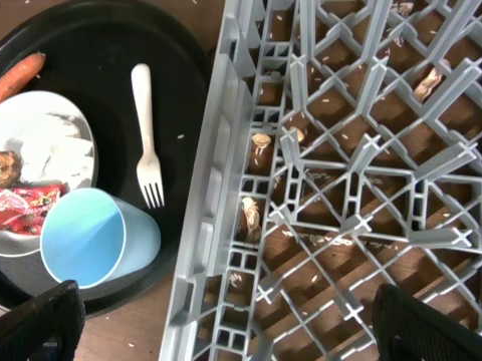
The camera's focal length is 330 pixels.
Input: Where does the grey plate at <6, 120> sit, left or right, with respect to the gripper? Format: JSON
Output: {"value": "left"}
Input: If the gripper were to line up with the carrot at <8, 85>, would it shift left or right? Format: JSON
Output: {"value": "left"}
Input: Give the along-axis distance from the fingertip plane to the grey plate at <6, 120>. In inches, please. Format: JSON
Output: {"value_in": 12.2}
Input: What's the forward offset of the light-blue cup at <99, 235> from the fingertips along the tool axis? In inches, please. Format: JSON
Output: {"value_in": 7.5}
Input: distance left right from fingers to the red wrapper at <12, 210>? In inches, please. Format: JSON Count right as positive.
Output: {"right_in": -9.4}
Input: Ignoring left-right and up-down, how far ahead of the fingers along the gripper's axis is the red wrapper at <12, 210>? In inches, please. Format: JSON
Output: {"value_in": 9.6}
